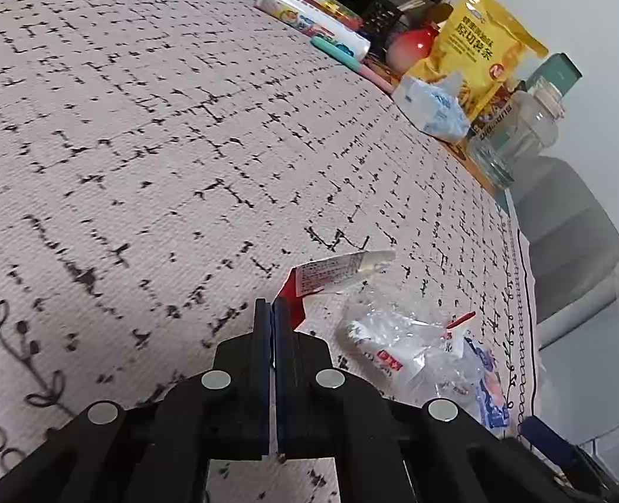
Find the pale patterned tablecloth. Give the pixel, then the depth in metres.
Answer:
(91, 146), 0.172 metres

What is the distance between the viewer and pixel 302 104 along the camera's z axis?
348 millimetres

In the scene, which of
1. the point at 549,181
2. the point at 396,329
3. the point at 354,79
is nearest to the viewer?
the point at 396,329

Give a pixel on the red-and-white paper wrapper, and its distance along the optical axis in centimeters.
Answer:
(327, 276), 13.9 centimeters

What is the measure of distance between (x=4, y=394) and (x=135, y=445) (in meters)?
0.077

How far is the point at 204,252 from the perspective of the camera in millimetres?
182

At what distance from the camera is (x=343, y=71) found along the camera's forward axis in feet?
1.634

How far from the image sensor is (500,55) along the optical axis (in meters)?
0.591

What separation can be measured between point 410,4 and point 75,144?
833mm

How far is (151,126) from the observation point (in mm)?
209

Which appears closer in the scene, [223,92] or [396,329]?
[396,329]

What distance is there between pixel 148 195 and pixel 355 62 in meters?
0.469

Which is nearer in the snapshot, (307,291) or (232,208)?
(307,291)

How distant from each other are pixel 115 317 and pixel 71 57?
20.7 cm

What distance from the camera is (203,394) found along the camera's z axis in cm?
7.5

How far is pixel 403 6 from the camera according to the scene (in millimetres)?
695

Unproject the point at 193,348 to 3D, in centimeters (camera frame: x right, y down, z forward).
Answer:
(-5.0, 4.3, 15.0)

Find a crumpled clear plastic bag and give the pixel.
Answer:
(403, 340)

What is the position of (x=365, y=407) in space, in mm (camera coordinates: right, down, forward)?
(13, 34, 74)

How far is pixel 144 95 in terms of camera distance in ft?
0.727
